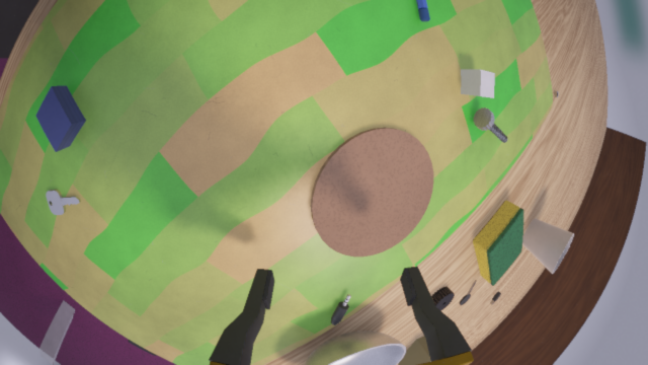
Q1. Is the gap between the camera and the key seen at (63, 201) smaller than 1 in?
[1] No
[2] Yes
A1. 1

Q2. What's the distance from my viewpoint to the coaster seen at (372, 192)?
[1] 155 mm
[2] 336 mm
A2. 1

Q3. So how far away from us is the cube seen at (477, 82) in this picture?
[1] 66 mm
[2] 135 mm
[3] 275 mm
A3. 2

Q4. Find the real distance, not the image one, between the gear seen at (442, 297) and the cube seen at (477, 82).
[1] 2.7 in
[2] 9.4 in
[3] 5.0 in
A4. 2

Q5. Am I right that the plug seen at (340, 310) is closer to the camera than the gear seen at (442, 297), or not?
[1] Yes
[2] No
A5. 1

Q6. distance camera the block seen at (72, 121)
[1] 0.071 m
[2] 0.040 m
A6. 1

